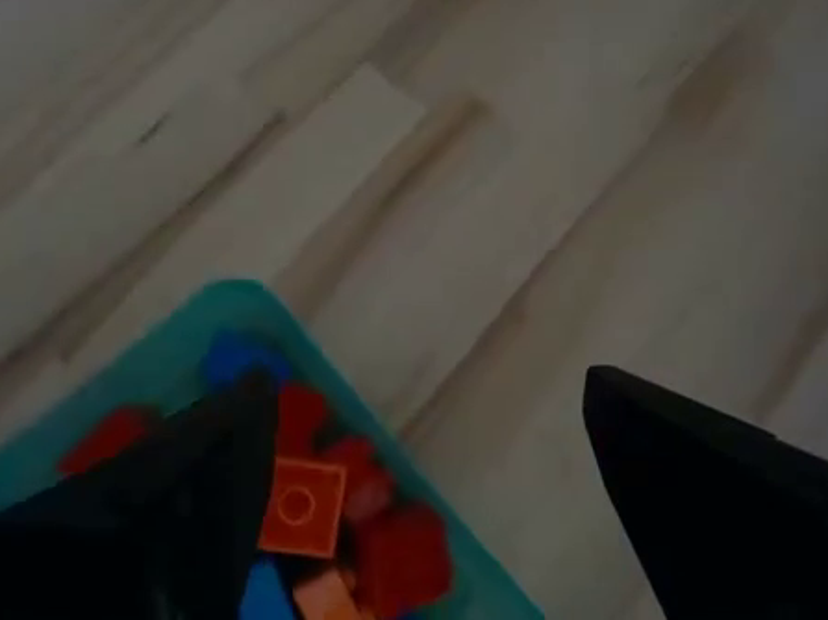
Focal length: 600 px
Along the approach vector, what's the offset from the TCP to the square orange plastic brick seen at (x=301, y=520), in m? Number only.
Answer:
0.078
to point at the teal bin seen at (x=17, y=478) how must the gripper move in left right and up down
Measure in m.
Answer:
0.141 to the left and 0.079 down
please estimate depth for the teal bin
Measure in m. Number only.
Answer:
0.211
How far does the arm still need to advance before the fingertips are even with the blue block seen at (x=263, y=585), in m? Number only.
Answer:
0.081
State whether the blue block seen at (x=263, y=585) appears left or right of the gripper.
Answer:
left
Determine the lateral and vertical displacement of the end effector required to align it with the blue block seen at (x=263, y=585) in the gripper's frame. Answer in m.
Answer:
0.057 to the left and 0.130 down
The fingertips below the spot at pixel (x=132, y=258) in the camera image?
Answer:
yes
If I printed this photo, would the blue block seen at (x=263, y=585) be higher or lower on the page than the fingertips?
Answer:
lower
